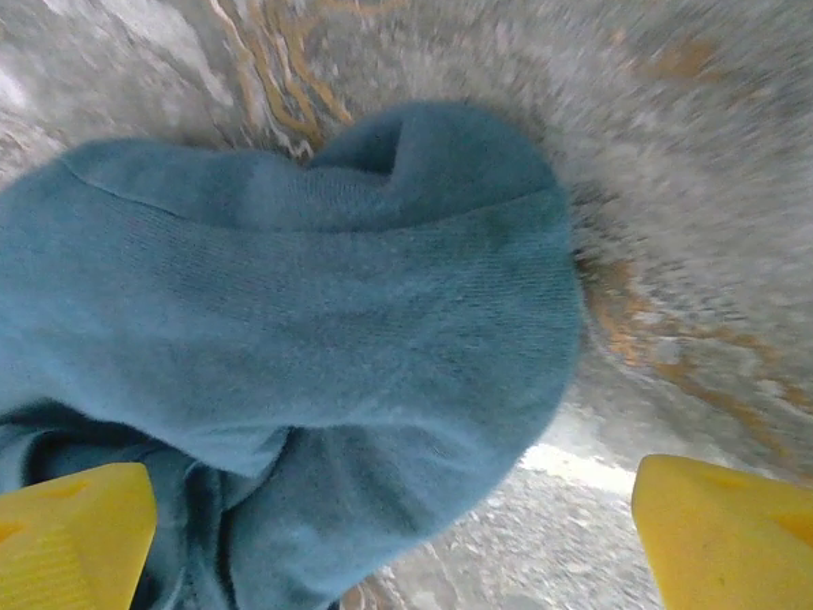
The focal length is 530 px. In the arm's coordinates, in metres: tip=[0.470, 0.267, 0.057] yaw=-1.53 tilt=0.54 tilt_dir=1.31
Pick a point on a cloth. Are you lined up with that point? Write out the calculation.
Cloth: at (326, 347)
Where the gripper would land: (421, 452)
Gap right in the image ~ -0.010 m
Gap up in the image ~ 0.026 m
Image right, in the arm's axes = (cos(yaw), sin(yaw)) = (cos(-1.53), sin(-1.53)) = (0.041, -0.999)
Image up, in the arm's axes = (-sin(yaw), cos(yaw)) = (0.999, 0.041)
Move = gap right * image right + gap up * image up = -0.010 * (0.041, -0.999) + 0.026 * (0.999, 0.041) = (0.026, 0.011) m
Target = tip + move = (0.470, 0.267) + (0.026, 0.011) = (0.496, 0.278) m
Length of the move = sqrt(0.026**2 + 0.011**2) = 0.028 m
Lined up (within 0.02 m)? 0.028 >= 0.02, so no
